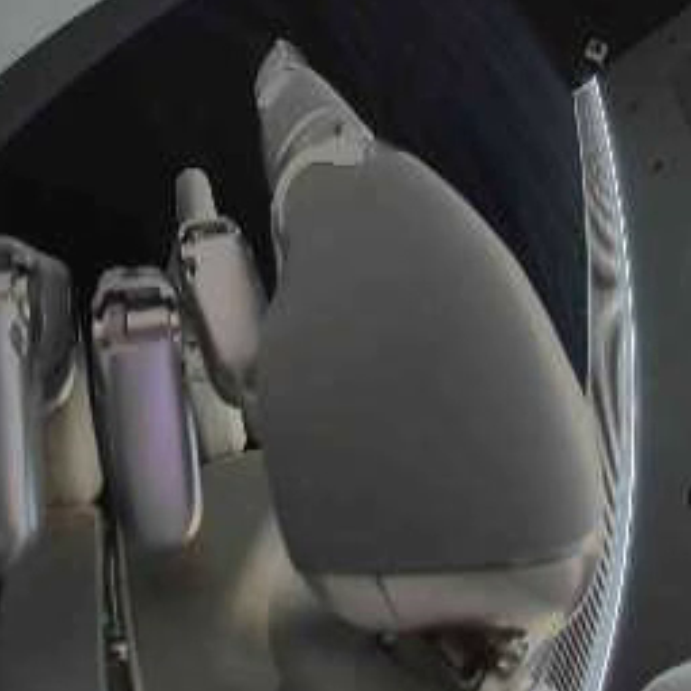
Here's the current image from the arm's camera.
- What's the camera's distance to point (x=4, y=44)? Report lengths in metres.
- Approximately 0.12 metres.
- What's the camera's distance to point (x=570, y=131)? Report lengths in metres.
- Approximately 1.90 metres.
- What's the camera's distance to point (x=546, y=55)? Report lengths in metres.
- Approximately 1.94 metres.
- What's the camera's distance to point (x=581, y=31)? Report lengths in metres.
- Approximately 1.92 metres.
